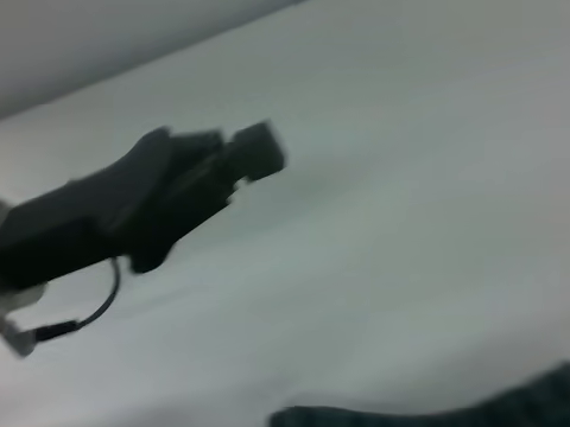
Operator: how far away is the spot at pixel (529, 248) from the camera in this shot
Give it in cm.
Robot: 43.2 centimetres
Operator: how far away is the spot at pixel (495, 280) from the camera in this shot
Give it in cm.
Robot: 42.1 centimetres
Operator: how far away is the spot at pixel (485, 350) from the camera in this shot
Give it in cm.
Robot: 39.1 centimetres
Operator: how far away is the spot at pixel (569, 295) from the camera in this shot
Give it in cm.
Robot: 40.3 centimetres
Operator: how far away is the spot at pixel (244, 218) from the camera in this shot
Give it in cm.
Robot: 50.7 centimetres
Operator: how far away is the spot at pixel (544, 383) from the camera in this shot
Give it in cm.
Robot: 36.8 centimetres
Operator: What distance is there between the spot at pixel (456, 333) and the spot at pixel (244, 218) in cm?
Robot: 17.5 centimetres
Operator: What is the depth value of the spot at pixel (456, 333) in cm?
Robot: 40.2 centimetres
